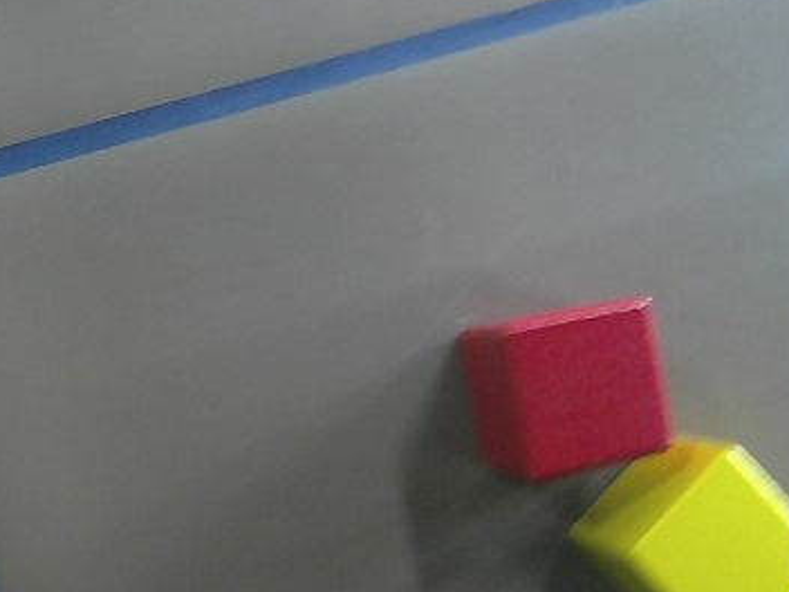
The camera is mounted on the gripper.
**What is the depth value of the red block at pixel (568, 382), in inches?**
12.8 inches

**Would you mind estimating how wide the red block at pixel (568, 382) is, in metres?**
0.063 metres

